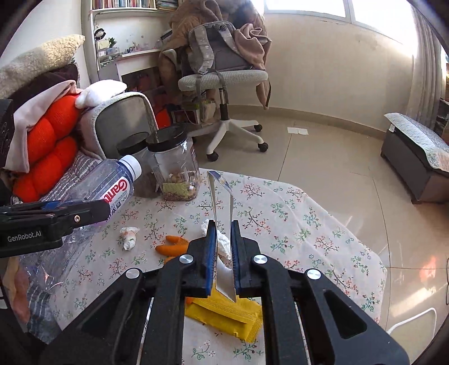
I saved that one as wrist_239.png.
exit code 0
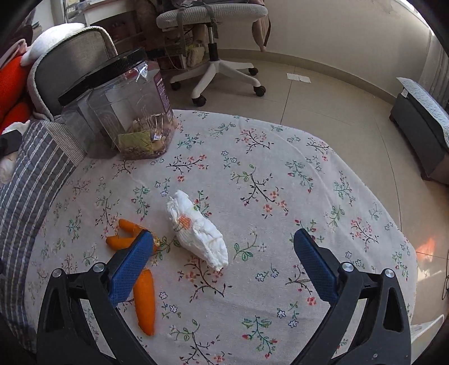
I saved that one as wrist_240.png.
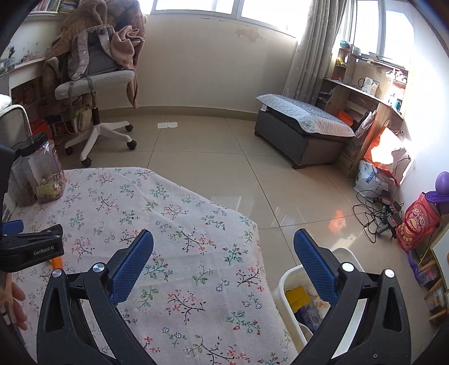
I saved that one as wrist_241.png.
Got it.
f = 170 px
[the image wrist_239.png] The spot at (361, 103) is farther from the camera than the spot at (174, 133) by 73 centimetres.
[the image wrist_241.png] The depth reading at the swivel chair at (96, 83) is 55 centimetres.
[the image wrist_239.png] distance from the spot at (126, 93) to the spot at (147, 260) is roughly 44 centimetres
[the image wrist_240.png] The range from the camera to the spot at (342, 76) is 98 centimetres.
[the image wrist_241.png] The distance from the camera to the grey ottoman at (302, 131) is 93 centimetres.
